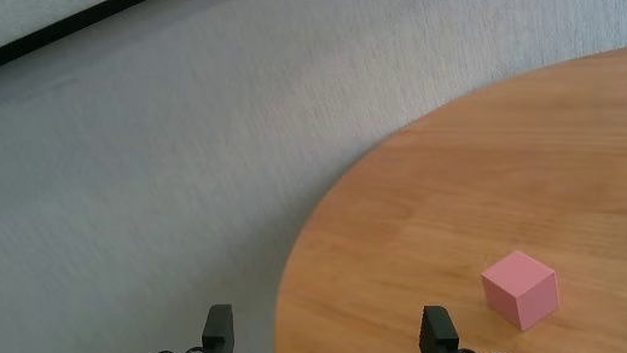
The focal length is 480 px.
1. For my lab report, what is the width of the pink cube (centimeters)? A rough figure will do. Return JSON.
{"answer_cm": 4}
